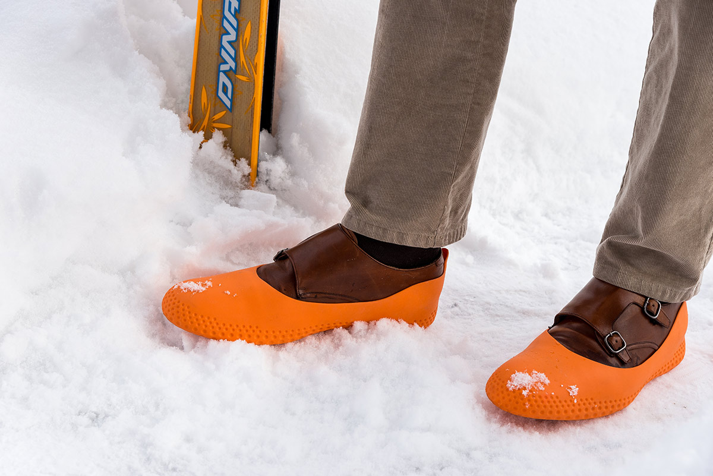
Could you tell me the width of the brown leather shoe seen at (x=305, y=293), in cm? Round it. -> about 9 cm
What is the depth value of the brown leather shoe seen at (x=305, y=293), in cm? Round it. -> about 91 cm
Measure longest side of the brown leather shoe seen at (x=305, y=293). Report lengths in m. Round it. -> about 0.30 m
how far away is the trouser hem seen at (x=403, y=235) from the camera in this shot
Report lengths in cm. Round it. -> about 90 cm
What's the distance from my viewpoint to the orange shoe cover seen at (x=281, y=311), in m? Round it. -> about 0.90 m
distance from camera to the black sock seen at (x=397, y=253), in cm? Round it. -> about 94 cm
